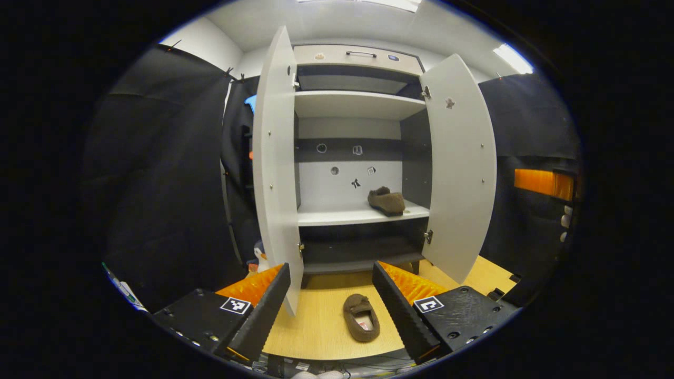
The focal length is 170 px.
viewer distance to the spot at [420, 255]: 52.8 cm.
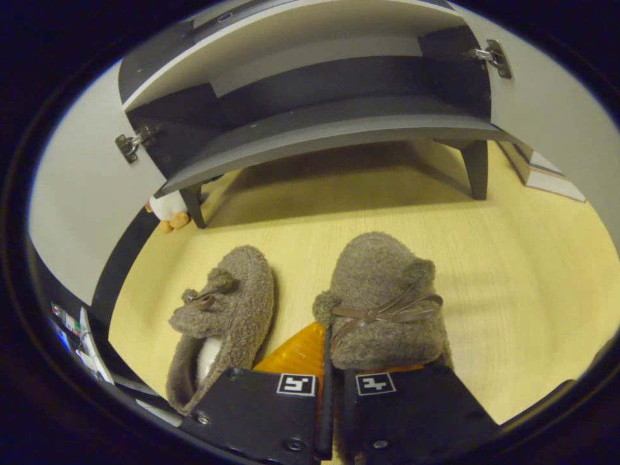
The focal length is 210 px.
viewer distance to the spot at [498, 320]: 11.4 cm.
